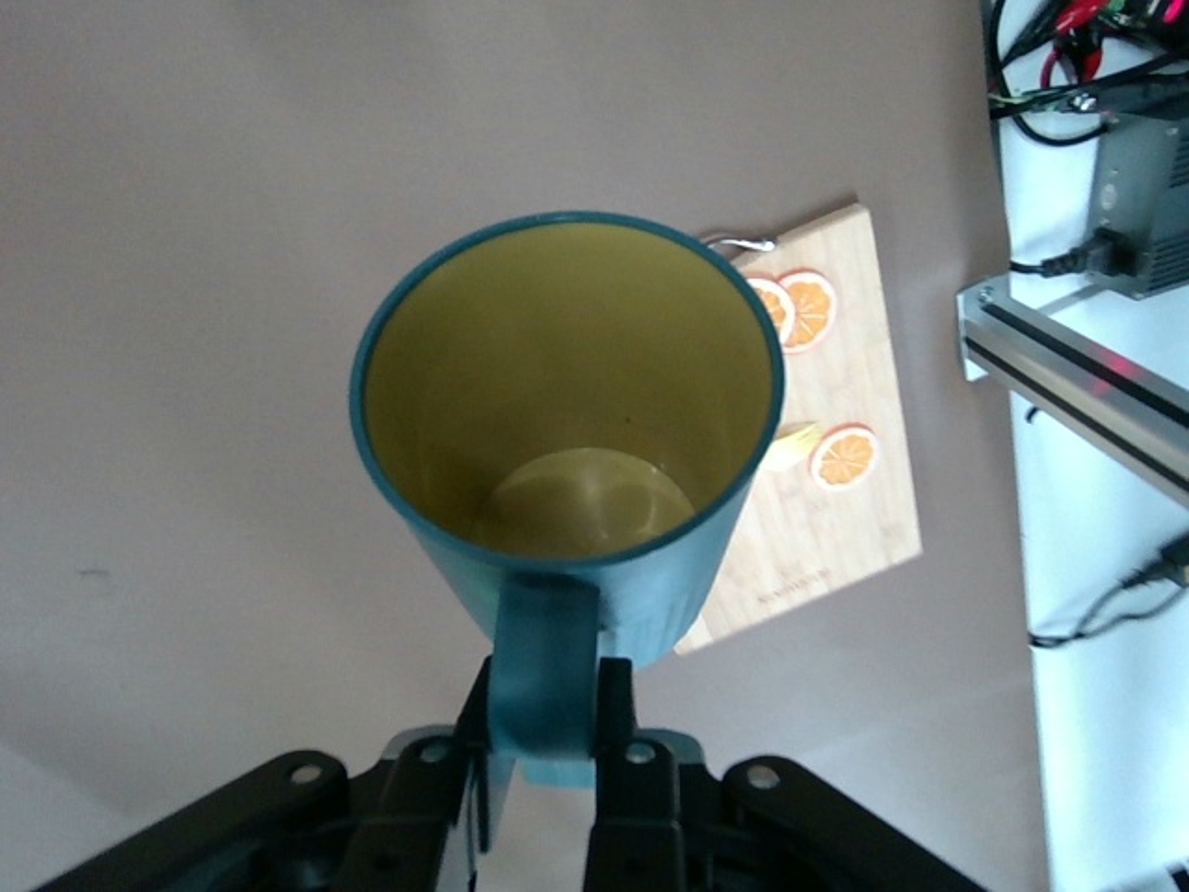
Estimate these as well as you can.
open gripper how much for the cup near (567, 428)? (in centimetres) about 7 cm
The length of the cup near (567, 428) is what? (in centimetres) about 10 cm
